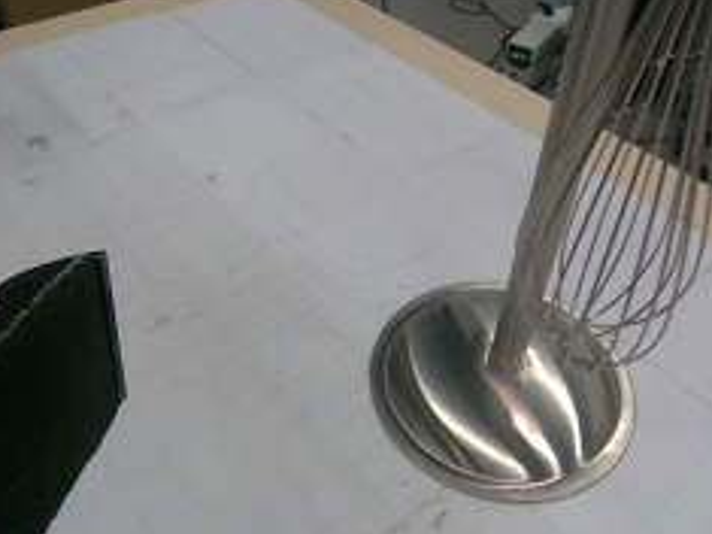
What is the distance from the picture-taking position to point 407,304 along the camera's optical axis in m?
0.409

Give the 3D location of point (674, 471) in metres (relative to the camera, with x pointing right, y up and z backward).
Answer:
(0.160, -0.103, -0.332)

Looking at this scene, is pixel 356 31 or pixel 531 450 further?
pixel 356 31

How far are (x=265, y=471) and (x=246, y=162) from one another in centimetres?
26.7

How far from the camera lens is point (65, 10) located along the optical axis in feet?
6.148

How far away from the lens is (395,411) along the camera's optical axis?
1.158ft

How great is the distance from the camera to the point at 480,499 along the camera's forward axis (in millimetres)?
321

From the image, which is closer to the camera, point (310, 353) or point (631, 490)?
point (631, 490)

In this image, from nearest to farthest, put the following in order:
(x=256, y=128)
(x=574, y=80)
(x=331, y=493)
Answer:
(x=574, y=80) → (x=331, y=493) → (x=256, y=128)

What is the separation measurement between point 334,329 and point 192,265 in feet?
0.360

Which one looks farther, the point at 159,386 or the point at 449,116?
the point at 449,116

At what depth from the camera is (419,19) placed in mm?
2162

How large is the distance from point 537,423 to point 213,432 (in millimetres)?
168

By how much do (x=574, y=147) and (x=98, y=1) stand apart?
2003 mm

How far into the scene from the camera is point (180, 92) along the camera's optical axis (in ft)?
1.960

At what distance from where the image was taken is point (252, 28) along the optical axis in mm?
692

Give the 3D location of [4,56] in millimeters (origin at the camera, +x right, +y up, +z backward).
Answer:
(-345, 207, -640)

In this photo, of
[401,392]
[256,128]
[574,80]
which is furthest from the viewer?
[256,128]

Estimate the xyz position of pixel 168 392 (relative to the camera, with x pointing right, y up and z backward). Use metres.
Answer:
(-0.103, -0.069, -0.364)

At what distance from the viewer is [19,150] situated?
52.9 cm

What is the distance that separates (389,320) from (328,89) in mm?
285

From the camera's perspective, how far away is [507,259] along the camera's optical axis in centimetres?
44.2

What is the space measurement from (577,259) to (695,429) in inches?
5.30
